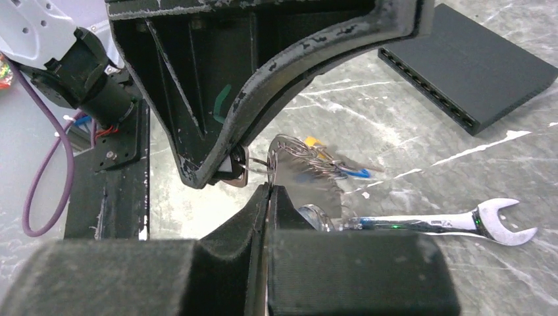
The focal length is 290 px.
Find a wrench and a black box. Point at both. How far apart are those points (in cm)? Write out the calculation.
Wrench: at (477, 223), depth ≈ 25.5 cm
Black box: at (479, 76), depth ≈ 30.2 cm
Difference in the image plane ≈ 15.0 cm
Depth difference = 30.2 − 25.5 = 4.7 cm
Total distance = √(difference in the image plane² + depth difference²) = √(15.0² + 4.7²) = 15.7 cm
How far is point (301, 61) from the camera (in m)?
0.07
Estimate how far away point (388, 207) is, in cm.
28.7
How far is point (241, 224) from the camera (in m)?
0.09
